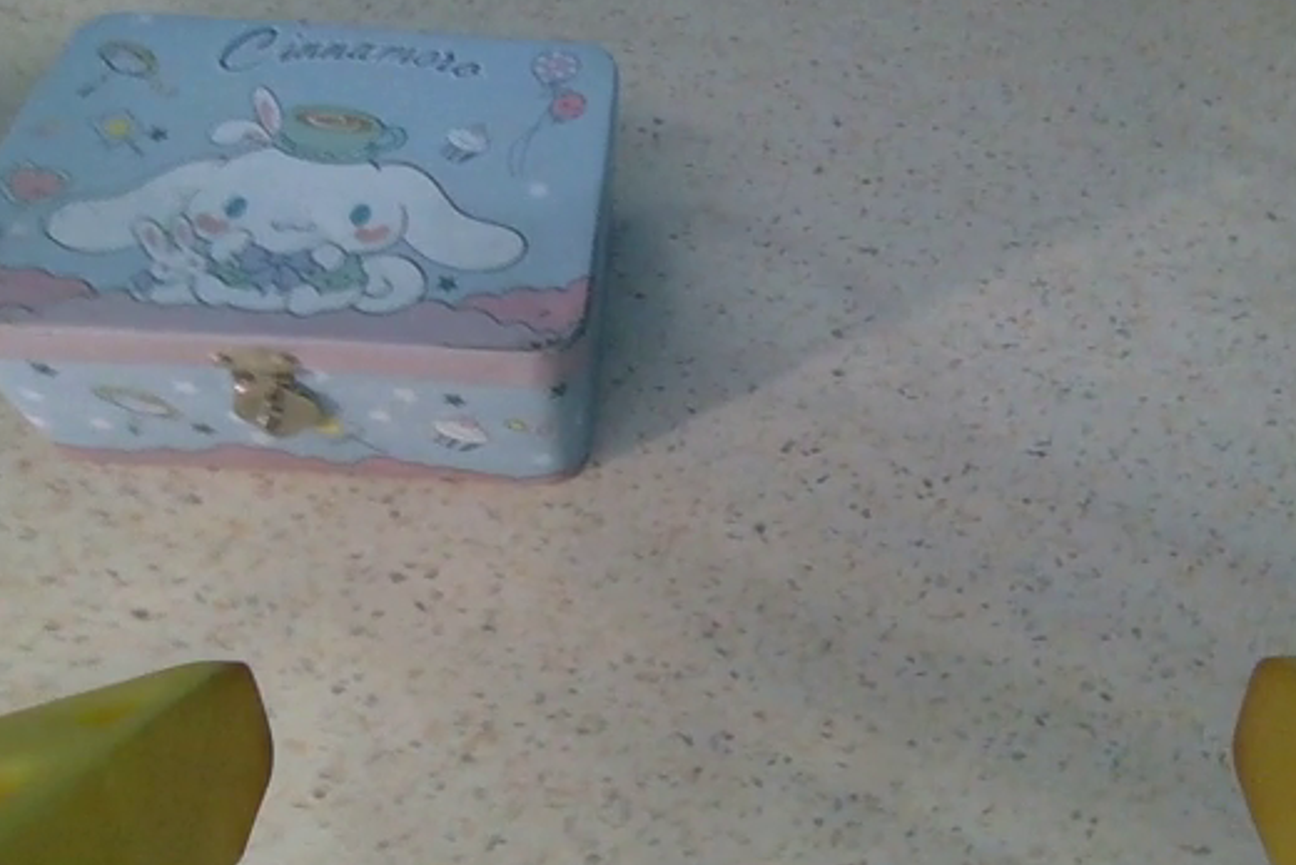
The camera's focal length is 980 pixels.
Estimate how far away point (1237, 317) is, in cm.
37.9
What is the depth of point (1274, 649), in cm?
30.0
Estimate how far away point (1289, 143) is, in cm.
44.6
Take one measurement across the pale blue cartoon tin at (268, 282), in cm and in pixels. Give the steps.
Real size ≈ 14.1 cm
Edges: (254, 464), (288, 24)
Apparent size = √((288 − 254)² + (464 − 24)²) = 441 px
